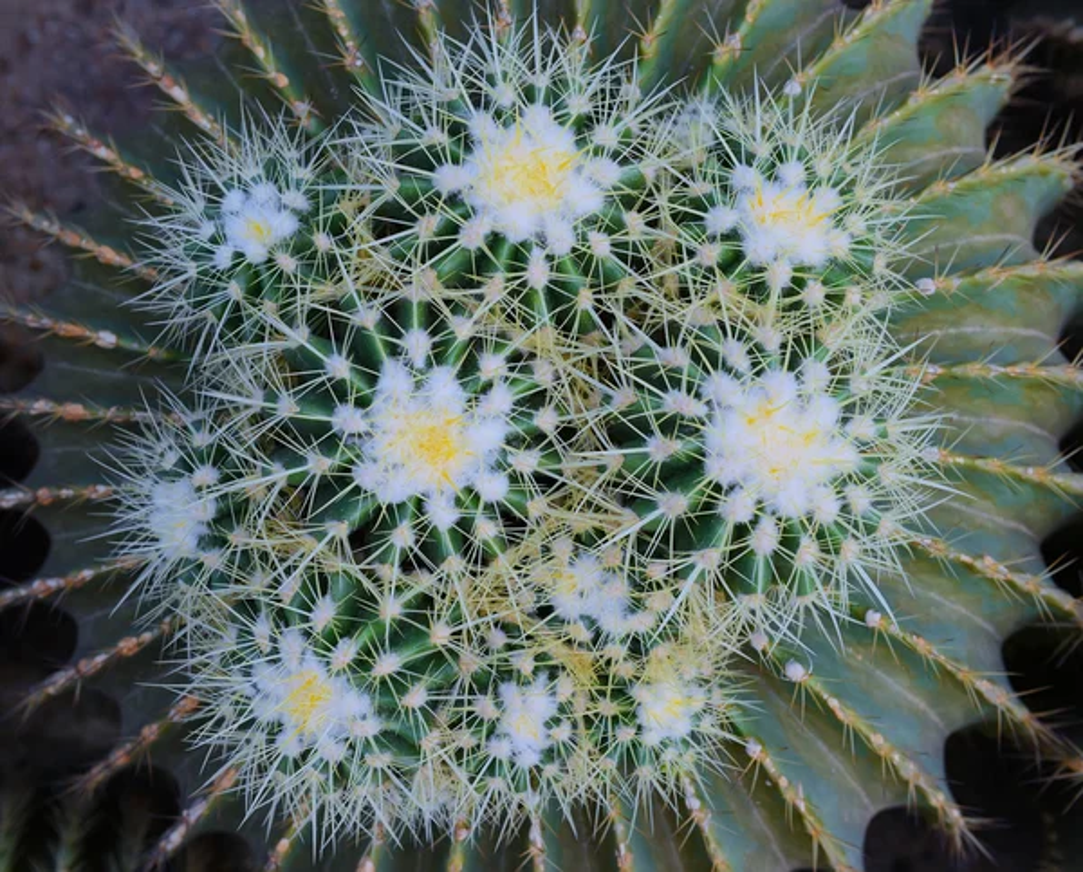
How broad is the cactus crown at (522, 432)? Measure in millimeters. 300 millimeters
So how far away from us is the cactus crown at (522, 432) in this picture? Measure in millimeters. 535 millimeters
